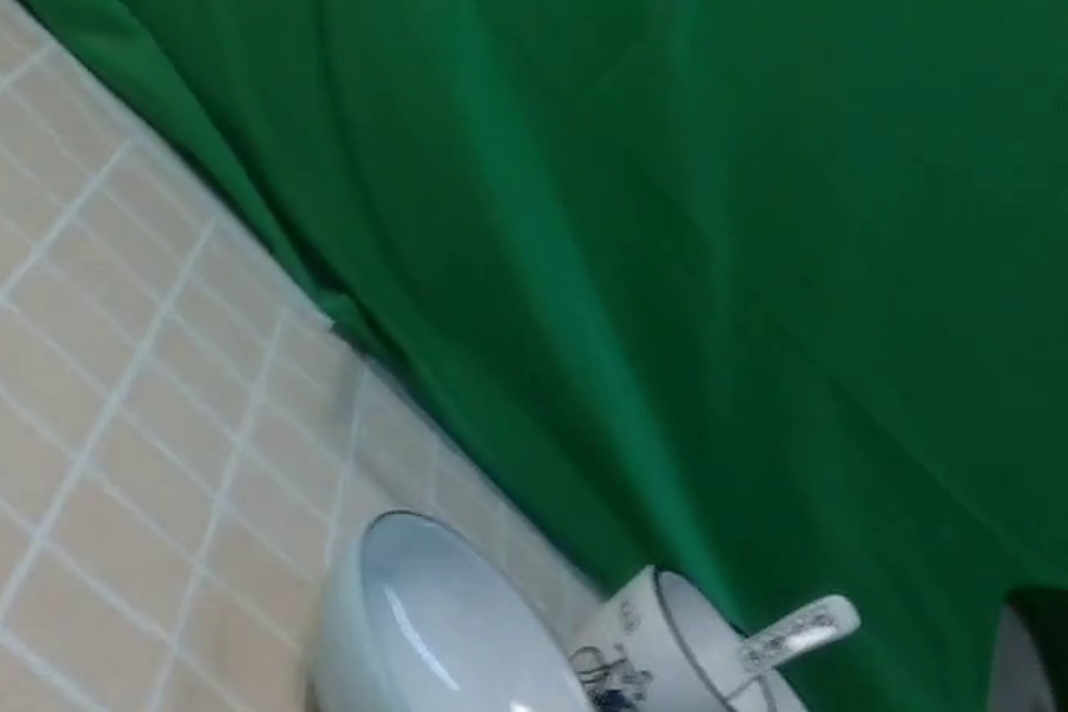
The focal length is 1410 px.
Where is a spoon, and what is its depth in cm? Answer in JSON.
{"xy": [819, 620], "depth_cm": 56.0}
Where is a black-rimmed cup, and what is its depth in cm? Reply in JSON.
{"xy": [659, 640], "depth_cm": 50.3}
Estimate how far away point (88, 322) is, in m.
0.460
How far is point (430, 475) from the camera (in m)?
0.620
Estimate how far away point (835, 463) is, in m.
0.716
